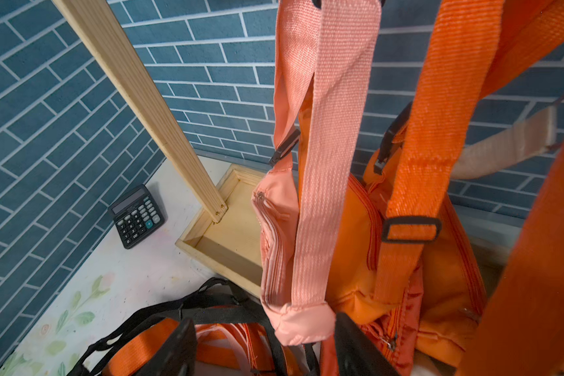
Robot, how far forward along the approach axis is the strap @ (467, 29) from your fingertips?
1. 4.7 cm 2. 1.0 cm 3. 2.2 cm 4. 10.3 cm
1
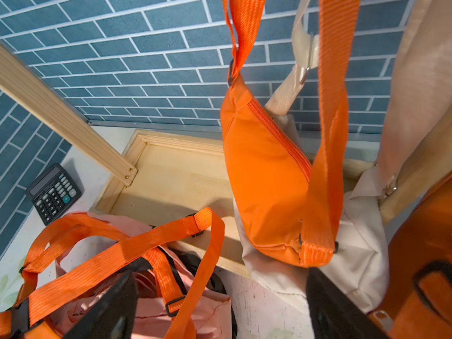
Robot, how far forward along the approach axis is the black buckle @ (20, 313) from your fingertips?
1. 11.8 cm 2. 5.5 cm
1
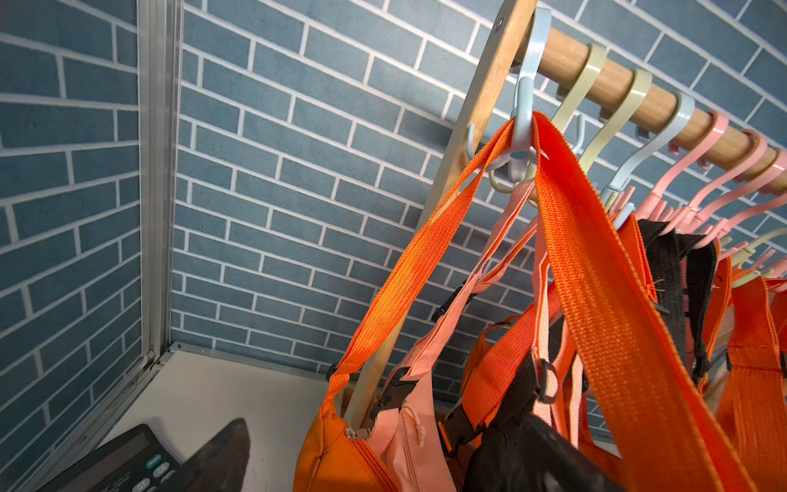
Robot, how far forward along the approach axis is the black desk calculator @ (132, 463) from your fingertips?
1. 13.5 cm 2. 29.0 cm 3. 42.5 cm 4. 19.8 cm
1
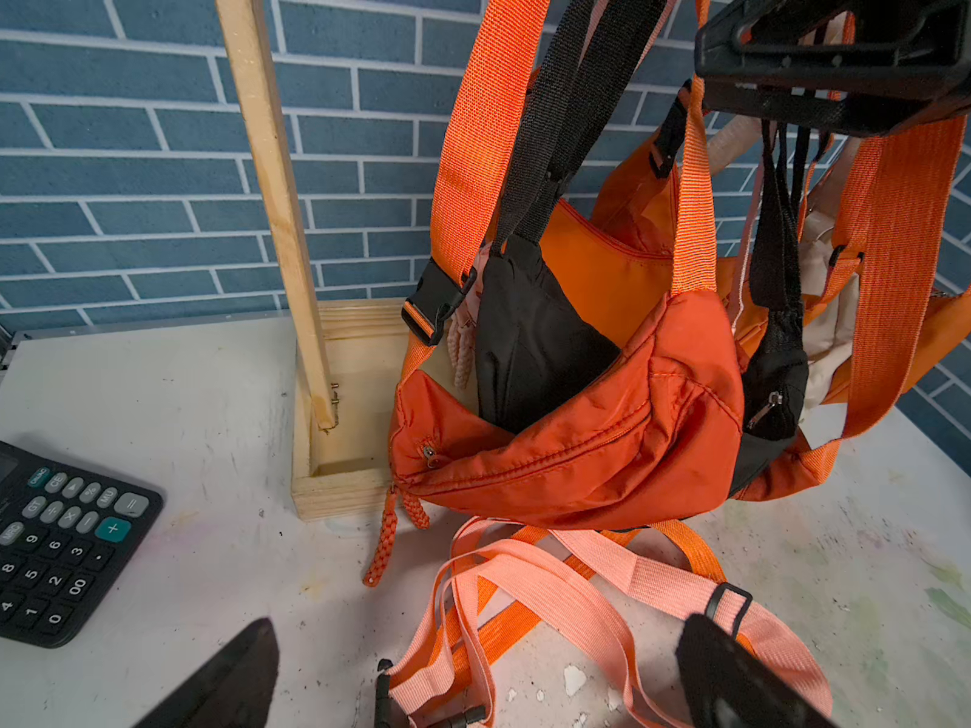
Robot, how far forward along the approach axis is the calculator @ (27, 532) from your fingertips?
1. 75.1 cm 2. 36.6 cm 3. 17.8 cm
3
